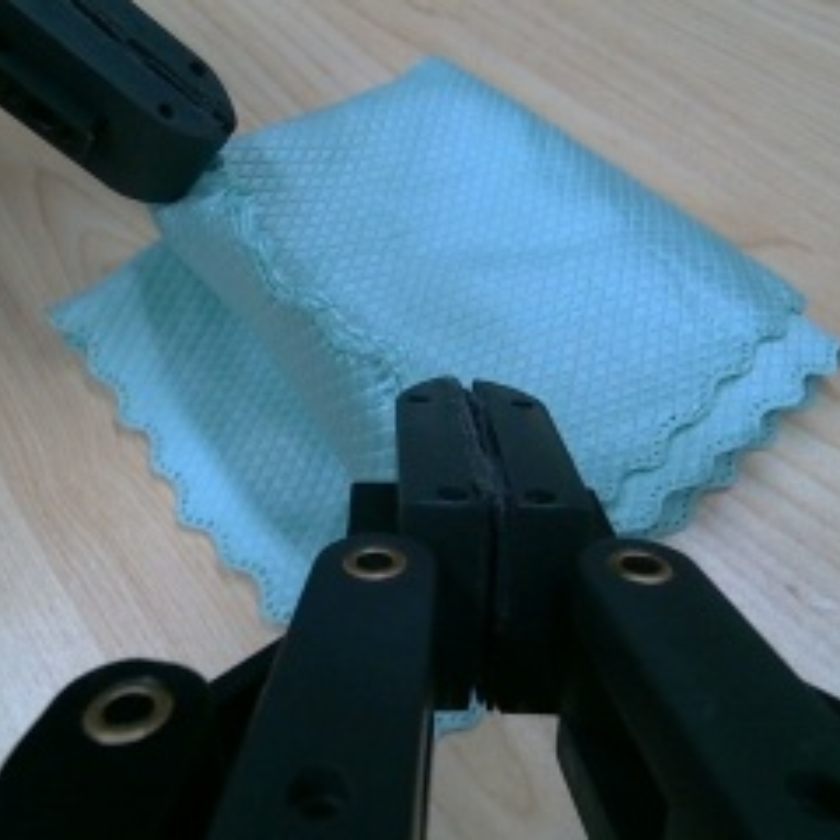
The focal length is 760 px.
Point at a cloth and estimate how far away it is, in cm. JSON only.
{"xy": [498, 225], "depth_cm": 17.0}
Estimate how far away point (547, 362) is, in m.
0.152
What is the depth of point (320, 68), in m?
0.230
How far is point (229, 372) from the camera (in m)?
0.169
